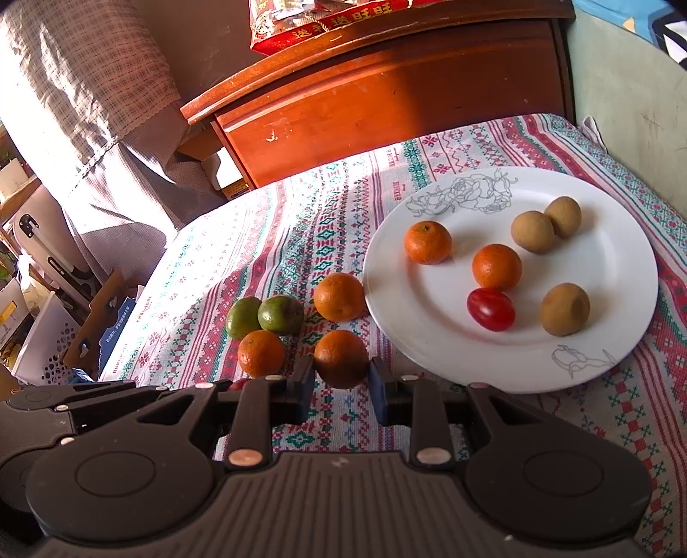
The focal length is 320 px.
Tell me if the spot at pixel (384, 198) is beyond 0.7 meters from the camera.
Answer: No.
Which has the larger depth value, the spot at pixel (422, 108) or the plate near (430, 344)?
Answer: The spot at pixel (422, 108) is deeper.
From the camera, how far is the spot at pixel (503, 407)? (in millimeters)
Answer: 75 millimeters.
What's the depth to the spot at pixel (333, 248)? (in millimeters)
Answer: Close to 275 millimeters.
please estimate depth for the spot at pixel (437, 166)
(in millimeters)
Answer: About 305 millimeters.
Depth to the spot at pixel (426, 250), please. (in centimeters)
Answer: The depth is 19.9 centimeters.
